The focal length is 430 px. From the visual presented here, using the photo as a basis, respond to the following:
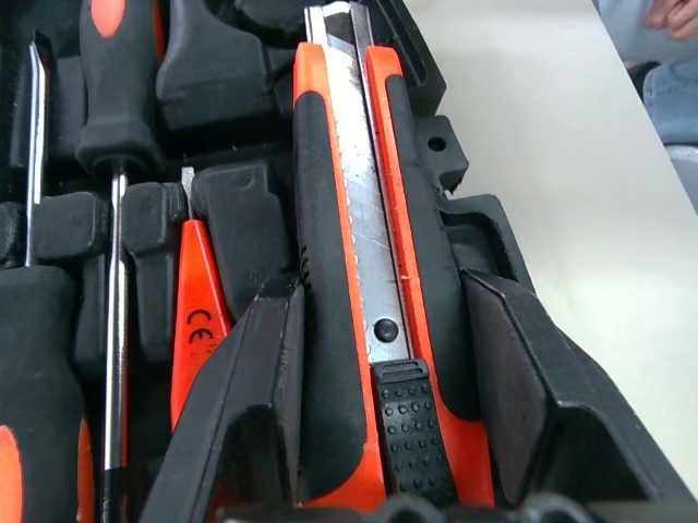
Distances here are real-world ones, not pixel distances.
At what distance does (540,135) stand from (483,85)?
0.029 meters

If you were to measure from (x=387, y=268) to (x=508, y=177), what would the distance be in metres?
0.074

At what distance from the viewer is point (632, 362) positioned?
4.73 inches

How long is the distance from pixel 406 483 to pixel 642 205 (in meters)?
0.127

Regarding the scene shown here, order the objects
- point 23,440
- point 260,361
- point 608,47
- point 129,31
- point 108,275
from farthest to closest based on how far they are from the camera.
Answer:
point 608,47 → point 129,31 → point 108,275 → point 23,440 → point 260,361

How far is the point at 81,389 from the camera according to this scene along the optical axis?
0.336ft

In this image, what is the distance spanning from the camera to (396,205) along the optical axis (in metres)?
0.098

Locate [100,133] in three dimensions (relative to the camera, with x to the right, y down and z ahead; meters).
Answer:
(-0.070, -0.037, 0.122)

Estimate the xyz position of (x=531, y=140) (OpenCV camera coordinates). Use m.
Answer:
(0.066, -0.044, 0.152)

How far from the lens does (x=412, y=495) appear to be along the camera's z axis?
7.2 cm

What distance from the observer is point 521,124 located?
6.10 inches

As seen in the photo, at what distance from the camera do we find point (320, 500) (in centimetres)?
7.1

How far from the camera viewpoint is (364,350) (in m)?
0.081

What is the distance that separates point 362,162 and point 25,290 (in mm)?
88

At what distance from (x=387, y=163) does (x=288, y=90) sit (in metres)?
0.055

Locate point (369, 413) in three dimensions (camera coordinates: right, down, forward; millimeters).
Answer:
(4, 27, 76)

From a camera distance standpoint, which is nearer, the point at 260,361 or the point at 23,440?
the point at 260,361

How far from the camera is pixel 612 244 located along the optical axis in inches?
5.35

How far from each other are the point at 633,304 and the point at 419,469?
94 millimetres

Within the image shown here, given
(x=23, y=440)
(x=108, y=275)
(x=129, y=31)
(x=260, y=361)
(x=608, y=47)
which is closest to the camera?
(x=260, y=361)

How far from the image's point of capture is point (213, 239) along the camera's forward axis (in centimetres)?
11.2

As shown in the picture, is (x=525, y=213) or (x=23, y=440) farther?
(x=525, y=213)
